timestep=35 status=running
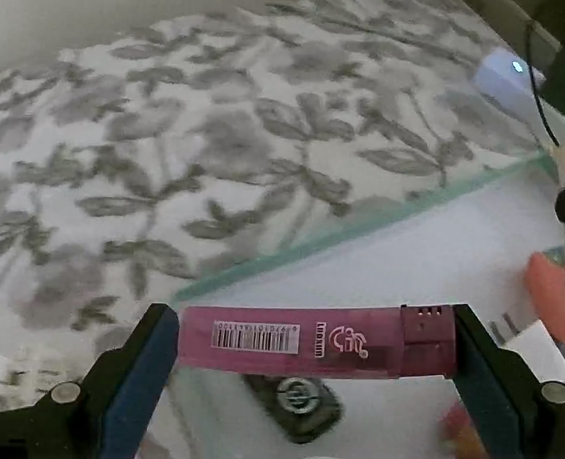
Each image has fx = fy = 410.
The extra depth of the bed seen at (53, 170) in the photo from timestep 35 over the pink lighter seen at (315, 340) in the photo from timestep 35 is 192 millimetres.
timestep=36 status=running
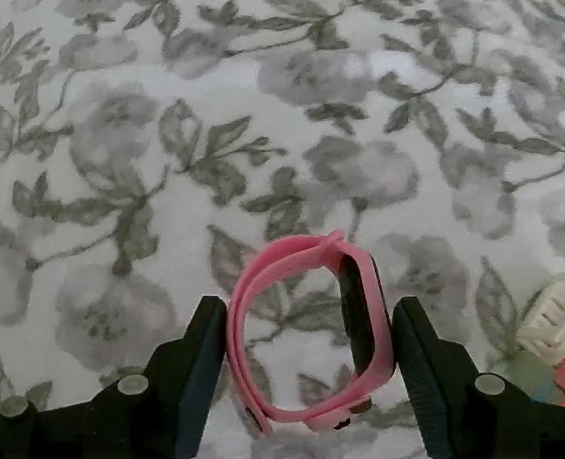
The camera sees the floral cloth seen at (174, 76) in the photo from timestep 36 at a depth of 254 millimetres.
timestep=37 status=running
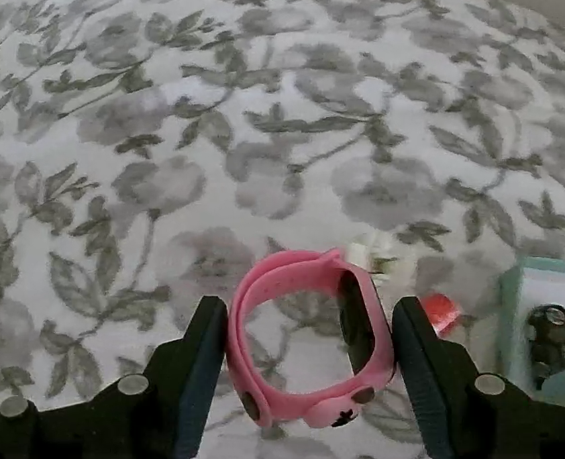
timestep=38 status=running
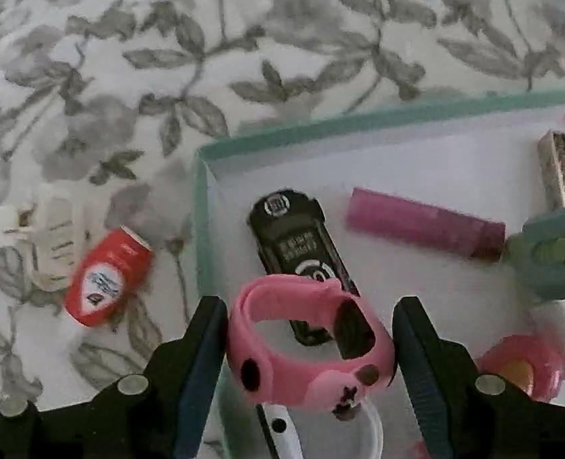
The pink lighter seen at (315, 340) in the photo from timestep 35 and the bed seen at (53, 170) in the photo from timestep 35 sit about 286 millimetres from each other.
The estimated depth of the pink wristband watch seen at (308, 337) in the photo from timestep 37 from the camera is 237 millimetres.
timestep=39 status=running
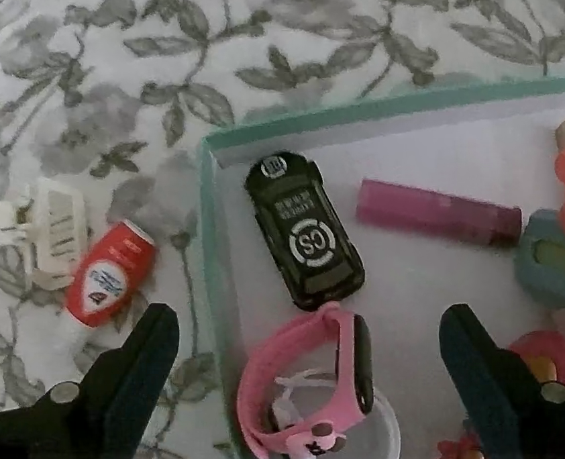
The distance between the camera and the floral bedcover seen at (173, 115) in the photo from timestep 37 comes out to 302 millimetres.
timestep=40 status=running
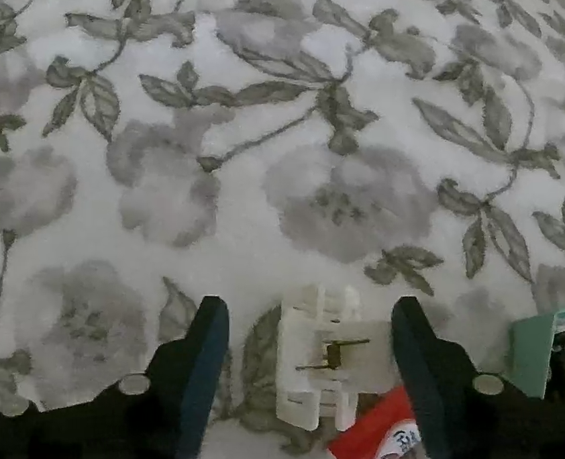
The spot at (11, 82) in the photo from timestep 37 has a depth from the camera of 328 millimetres.
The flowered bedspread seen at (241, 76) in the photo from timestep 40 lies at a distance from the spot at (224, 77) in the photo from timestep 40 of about 9 millimetres.
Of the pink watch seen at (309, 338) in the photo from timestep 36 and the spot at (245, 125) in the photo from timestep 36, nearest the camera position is the pink watch seen at (309, 338) in the photo from timestep 36.
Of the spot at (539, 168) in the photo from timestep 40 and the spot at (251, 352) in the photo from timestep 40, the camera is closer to the spot at (251, 352) in the photo from timestep 40.
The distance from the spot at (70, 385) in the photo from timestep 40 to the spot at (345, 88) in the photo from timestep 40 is 188 millimetres.
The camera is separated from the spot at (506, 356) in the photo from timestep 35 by 82 millimetres.
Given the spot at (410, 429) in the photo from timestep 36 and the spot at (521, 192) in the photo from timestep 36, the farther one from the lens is the spot at (521, 192) in the photo from timestep 36.
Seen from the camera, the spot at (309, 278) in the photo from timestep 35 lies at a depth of 251 millimetres.
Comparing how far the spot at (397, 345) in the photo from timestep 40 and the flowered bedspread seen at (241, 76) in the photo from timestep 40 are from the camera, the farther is the flowered bedspread seen at (241, 76) in the photo from timestep 40.
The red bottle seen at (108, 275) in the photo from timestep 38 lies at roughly 190 millimetres from the camera.
